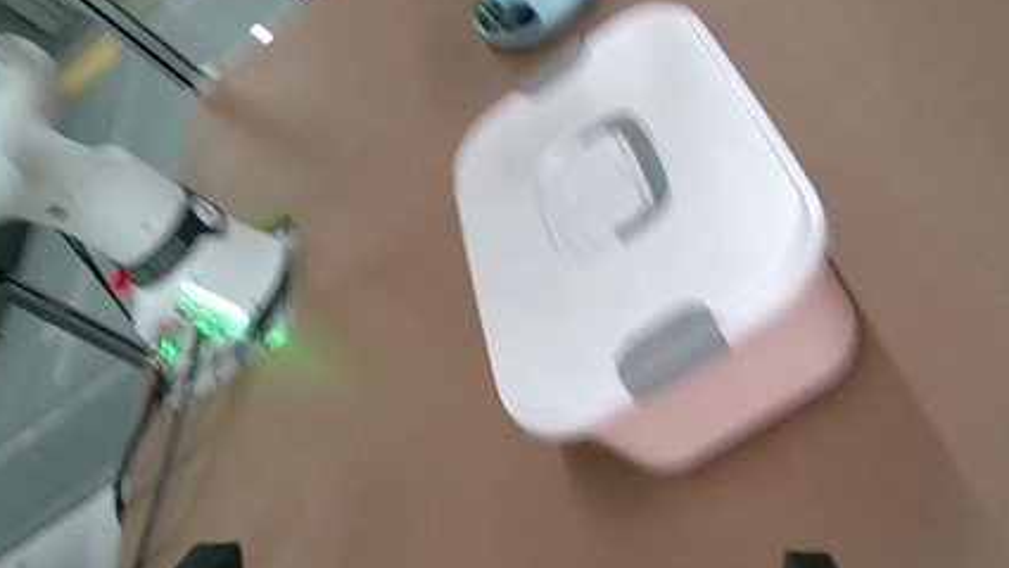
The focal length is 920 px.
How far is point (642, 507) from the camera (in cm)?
66.6
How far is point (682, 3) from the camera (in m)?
0.977
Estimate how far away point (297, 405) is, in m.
0.965
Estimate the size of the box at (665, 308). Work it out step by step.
Real size ≈ 32.7 cm
Edges: (527, 82), (744, 437)
Size in pixels = √((744 − 527)² + (437 − 82)²) = 416 px
